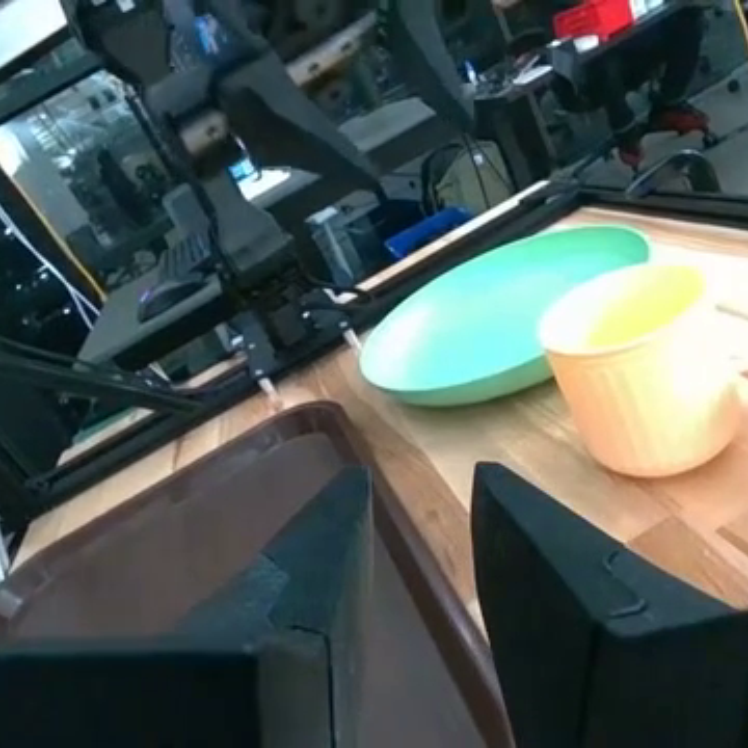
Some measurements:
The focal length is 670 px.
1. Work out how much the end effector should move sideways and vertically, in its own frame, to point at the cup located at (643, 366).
Right 126mm; down 52mm.
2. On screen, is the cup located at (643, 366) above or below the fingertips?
Above.
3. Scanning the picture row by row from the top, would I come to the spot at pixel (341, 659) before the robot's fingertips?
No.
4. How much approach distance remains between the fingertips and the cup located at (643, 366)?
202mm.
